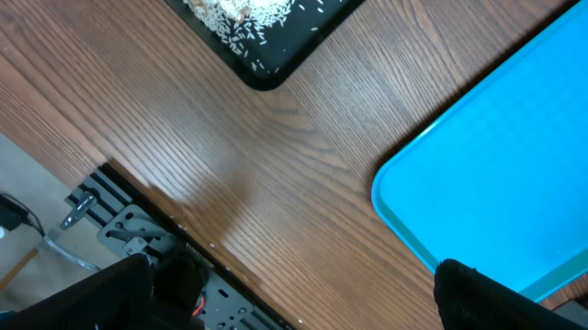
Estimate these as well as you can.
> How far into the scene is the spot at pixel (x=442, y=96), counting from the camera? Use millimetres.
About 328 mm from the camera.
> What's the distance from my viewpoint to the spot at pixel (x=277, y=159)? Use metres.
It's roughly 0.349 m from the lens.
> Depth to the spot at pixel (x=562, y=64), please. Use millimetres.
I'd say 317 mm.
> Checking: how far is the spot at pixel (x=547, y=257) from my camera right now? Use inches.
I'd estimate 15.6 in.
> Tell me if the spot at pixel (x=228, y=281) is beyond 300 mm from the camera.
yes
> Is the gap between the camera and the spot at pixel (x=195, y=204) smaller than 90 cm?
yes
